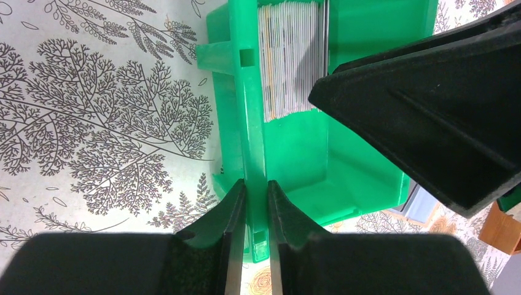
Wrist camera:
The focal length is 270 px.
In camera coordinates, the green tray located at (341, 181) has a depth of 9 inches.
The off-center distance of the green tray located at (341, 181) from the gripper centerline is 3 inches to the right.
